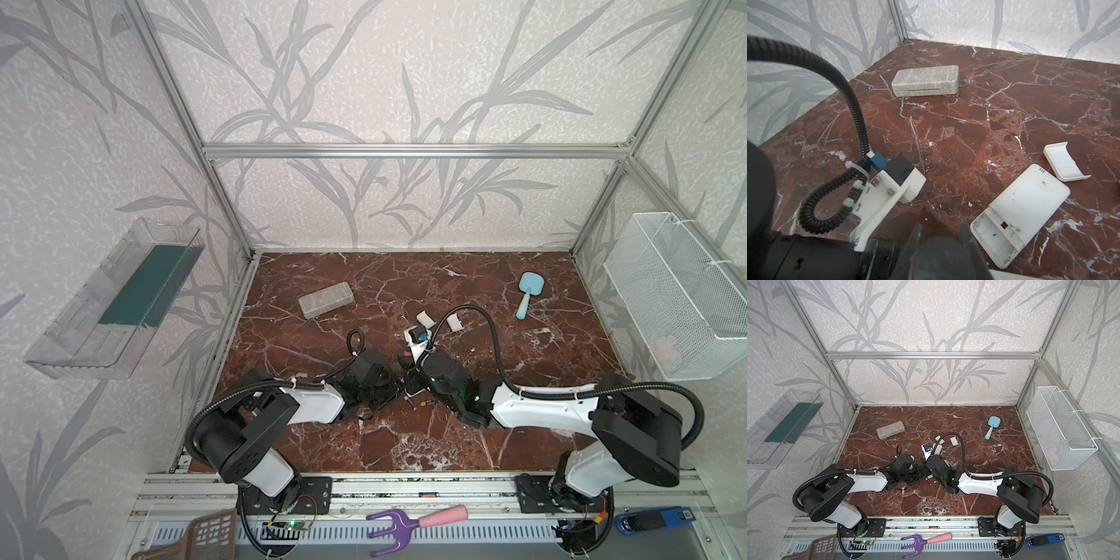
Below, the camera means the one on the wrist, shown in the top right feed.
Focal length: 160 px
What's the grey speckled case at (925, 80)'s width in cm? Reply in plain English. -> I'd estimate 7.1 centimetres.
How long is the grey speckled case at (925, 80) in actual size in cm? Reply in plain English. -> About 16.2 centimetres.
Let me know the depth of the grey speckled case at (925, 80). (Unit: cm) Reply in plain English. -> Close to 36.5 centimetres.
